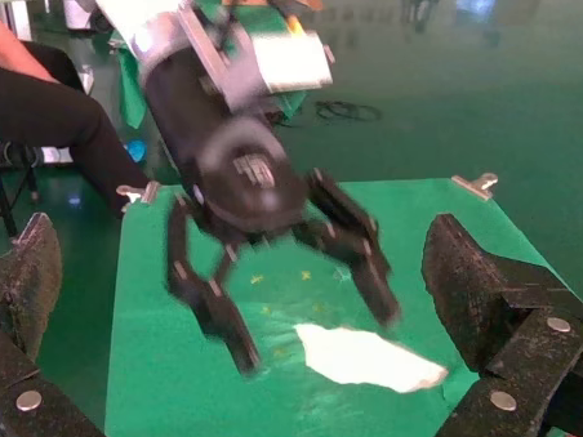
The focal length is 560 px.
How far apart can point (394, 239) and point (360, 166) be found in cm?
137.3

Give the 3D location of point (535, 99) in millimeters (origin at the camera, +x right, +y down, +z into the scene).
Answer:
(1085, -540, 2711)

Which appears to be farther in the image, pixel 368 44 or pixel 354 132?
pixel 368 44

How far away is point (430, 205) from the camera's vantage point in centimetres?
88.9

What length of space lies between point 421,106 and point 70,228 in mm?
1646

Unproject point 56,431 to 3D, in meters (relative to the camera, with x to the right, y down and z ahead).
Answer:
(-0.032, 0.029, 0.074)

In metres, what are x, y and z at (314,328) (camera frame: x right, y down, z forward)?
(0.023, 0.126, 0.666)

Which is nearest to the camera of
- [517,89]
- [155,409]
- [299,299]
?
[155,409]

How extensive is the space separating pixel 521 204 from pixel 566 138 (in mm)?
584

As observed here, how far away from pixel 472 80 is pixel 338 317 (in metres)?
2.413

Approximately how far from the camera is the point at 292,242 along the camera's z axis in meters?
0.785

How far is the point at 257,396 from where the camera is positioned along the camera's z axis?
1.912ft

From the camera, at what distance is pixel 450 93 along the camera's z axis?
106.64 inches

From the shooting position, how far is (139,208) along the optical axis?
820mm

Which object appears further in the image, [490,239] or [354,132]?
[354,132]

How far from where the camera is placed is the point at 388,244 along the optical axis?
2.635 feet

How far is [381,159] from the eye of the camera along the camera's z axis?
221.9 cm

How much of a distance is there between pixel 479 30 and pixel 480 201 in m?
2.788

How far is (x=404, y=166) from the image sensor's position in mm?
2189

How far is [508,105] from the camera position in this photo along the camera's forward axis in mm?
2648

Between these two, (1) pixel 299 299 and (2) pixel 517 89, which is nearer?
(1) pixel 299 299

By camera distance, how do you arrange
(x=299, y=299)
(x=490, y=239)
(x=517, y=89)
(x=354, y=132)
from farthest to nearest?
1. (x=517, y=89)
2. (x=354, y=132)
3. (x=490, y=239)
4. (x=299, y=299)

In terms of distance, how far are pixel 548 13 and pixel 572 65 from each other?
2.690 ft
